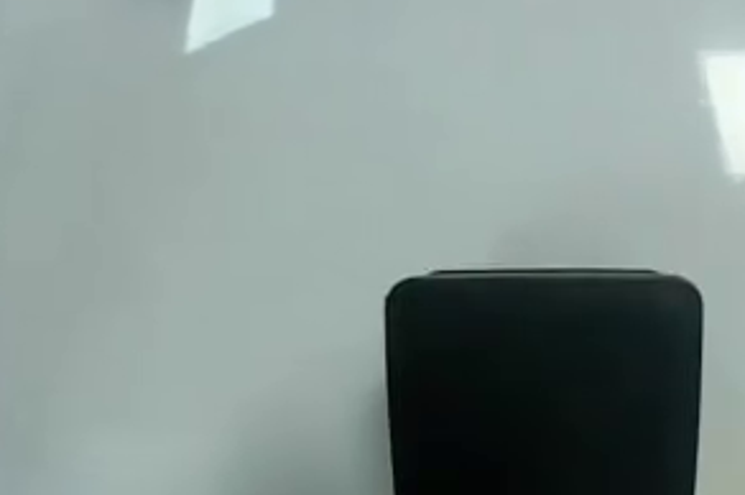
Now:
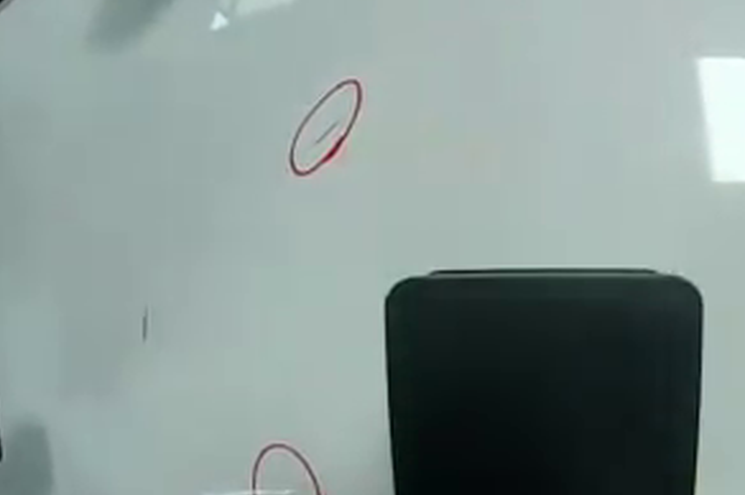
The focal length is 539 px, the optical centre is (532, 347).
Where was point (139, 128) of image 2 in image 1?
[331, 118]
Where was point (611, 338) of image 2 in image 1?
moved
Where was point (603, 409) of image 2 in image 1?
moved
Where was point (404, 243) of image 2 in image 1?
out of view
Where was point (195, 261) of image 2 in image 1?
hidden
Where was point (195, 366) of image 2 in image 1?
out of view
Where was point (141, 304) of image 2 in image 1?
hidden
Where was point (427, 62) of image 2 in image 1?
out of view
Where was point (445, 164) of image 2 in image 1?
out of view
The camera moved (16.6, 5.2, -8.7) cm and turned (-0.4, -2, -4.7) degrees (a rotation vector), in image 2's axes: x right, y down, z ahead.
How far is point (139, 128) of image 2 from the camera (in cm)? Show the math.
In image 1: (331, 118)
Lens distortion: too large to triangulate
Depth by eye ≈ 21.1 cm
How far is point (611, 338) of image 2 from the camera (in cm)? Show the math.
In image 1: it moved, so can't triangulate
Depth by eye ≈ 8.1 cm
